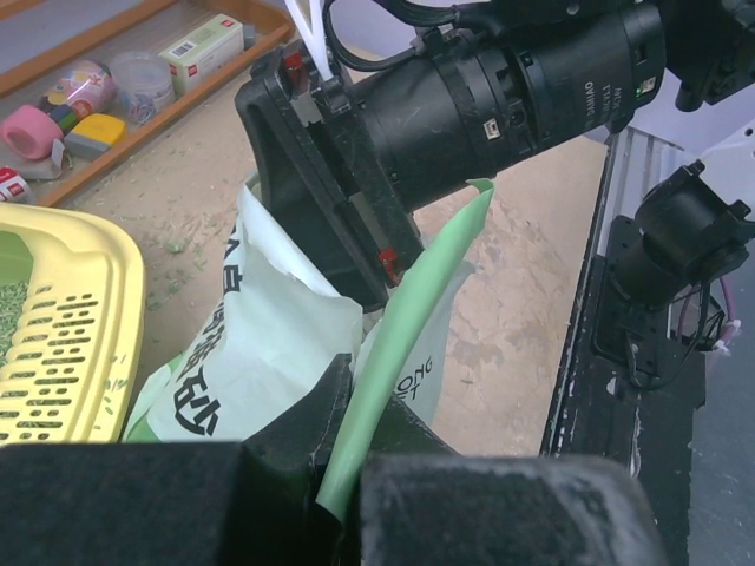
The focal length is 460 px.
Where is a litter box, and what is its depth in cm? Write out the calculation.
Pixel: (66, 374)
Opposite edges: (17, 324), (142, 324)
Size in the image = 142 - 17 = 125 px
Real size: about 7.6 cm
Depth = focal length * real size / size in the image = 460 * 7.6 / 125 = 28.0 cm
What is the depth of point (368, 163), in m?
0.155
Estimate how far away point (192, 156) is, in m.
0.508
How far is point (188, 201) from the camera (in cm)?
47.2
